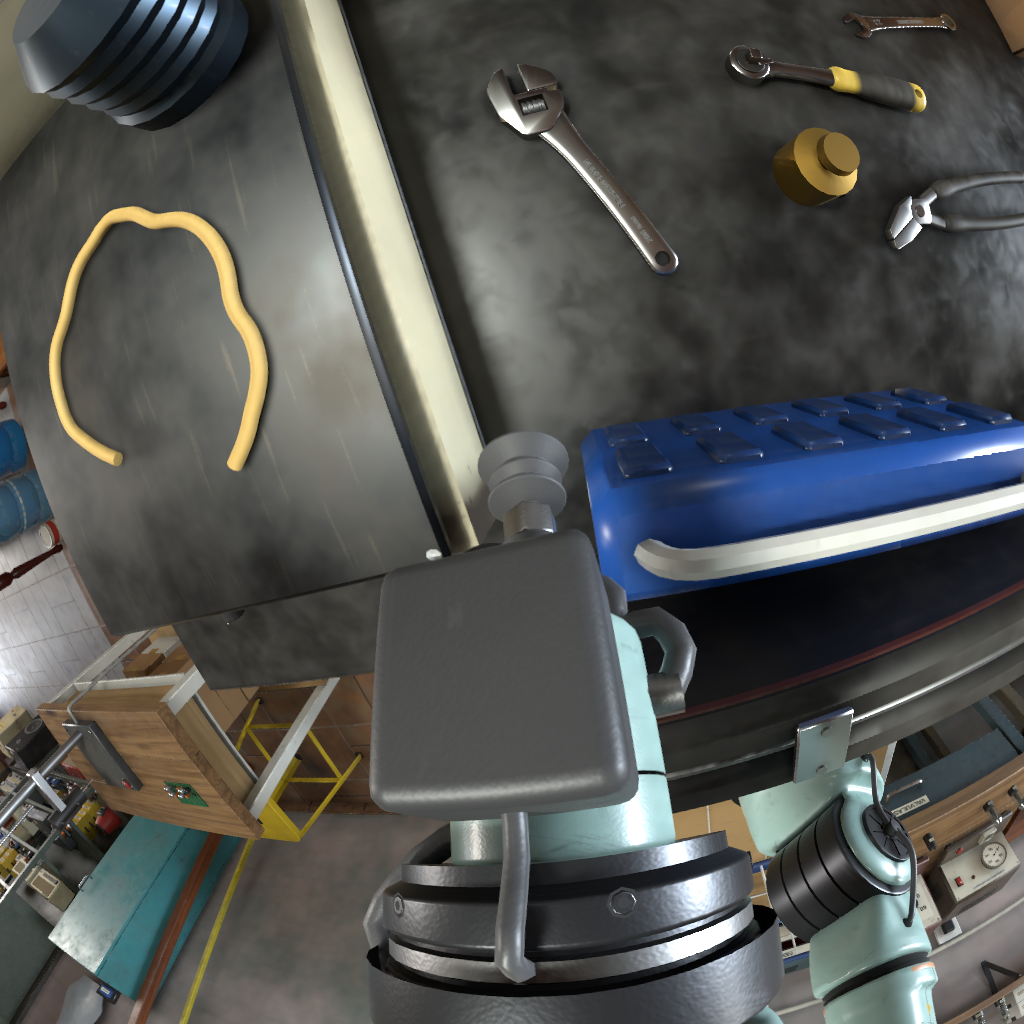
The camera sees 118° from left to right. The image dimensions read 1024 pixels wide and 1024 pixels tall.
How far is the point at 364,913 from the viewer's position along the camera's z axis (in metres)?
1.418

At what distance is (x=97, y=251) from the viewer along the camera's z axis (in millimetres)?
224

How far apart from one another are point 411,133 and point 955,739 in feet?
7.614

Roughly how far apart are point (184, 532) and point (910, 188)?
0.644 metres

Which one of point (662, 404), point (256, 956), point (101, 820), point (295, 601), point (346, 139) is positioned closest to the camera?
point (346, 139)

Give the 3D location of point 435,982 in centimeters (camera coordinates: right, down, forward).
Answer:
(-1.0, 6.2, 4.4)

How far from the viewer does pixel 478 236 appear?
1.085ft

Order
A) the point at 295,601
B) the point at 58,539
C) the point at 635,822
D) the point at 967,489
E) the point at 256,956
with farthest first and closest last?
the point at 58,539, the point at 256,956, the point at 295,601, the point at 967,489, the point at 635,822

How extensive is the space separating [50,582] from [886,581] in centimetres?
316.6

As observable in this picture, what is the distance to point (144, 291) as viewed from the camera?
0.765 ft

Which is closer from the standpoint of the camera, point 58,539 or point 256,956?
point 256,956

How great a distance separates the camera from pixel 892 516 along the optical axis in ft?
0.594

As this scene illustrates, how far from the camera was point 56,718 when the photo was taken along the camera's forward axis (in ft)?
3.155

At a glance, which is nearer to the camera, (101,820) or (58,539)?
(58,539)

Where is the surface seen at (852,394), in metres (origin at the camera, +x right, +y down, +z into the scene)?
(0.256, -0.088, 0.305)

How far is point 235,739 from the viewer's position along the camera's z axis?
198.6cm

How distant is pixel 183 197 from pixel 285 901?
237.5cm

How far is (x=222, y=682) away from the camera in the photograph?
51.4 cm

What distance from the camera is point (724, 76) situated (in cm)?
26.0

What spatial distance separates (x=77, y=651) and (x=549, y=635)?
3.241 metres

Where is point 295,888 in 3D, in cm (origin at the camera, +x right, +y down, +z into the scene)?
(-93.4, 162.4, 156.3)

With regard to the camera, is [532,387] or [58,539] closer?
[532,387]

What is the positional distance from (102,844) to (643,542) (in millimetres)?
3655
